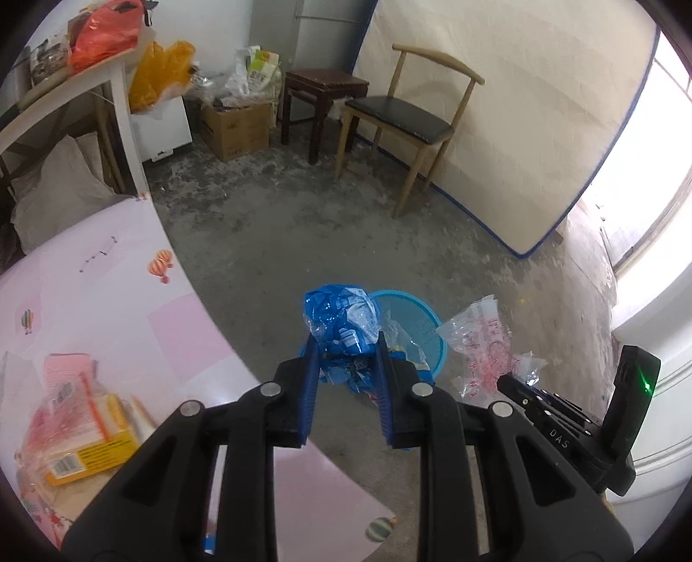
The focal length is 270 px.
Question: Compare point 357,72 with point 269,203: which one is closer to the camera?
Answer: Point 269,203 is in front.

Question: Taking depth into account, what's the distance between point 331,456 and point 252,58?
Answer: About 202.5 cm.

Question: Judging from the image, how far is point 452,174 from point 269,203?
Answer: Looks like 91.9 cm.

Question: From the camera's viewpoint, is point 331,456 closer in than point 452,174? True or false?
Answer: true

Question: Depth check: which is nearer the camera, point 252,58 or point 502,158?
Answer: Should be point 502,158.

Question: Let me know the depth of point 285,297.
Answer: The depth is 82.4 cm.

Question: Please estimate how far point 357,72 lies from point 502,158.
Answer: About 99.7 cm, straight-line.

